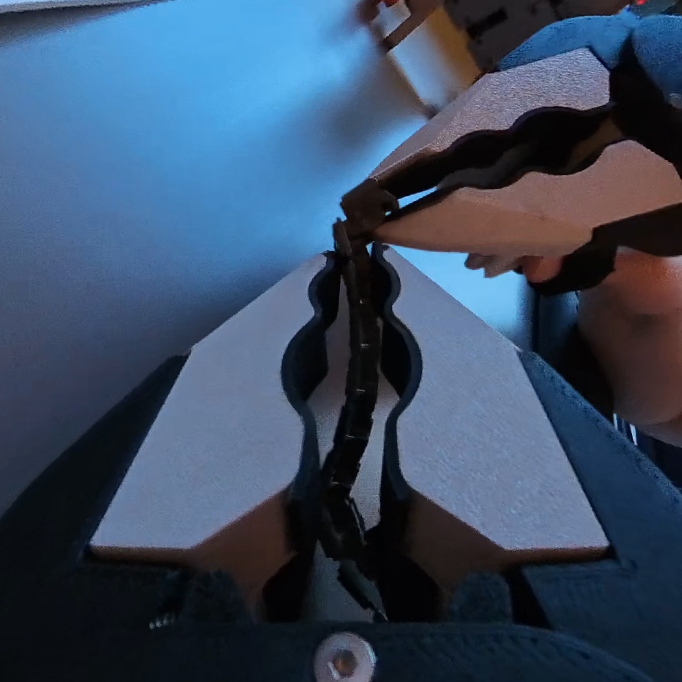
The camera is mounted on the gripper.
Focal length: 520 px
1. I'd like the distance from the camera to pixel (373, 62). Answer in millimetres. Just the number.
301
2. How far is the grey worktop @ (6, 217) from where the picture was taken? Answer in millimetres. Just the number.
116
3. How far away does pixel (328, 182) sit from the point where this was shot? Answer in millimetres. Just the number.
222
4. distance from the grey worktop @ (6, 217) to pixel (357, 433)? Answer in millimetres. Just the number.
96
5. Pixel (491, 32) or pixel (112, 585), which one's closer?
pixel (112, 585)
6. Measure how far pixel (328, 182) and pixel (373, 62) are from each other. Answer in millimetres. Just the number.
129
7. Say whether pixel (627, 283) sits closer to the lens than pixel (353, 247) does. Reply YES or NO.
NO
